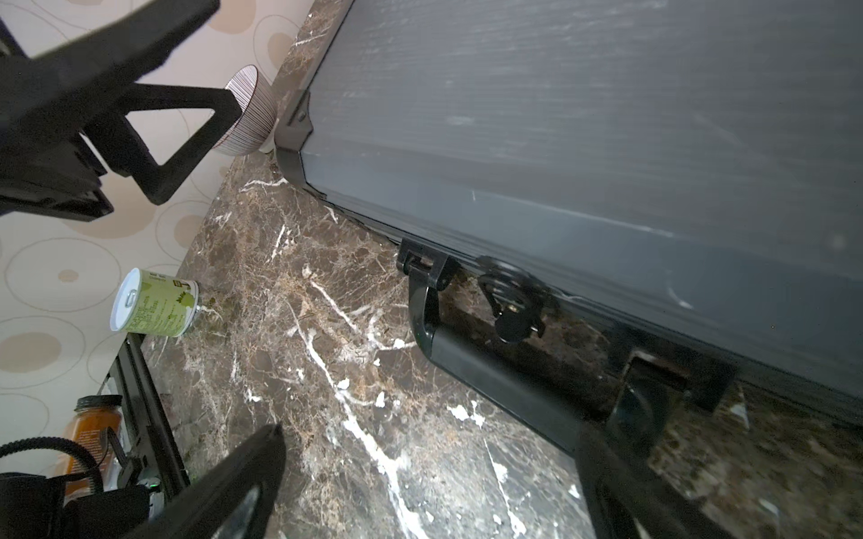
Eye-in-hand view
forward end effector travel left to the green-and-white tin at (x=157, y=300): 250 mm.
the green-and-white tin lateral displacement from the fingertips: Left 337 mm.
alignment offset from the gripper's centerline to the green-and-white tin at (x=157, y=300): Left 337 mm and down 111 mm.
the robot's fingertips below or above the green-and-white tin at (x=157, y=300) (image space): Below.
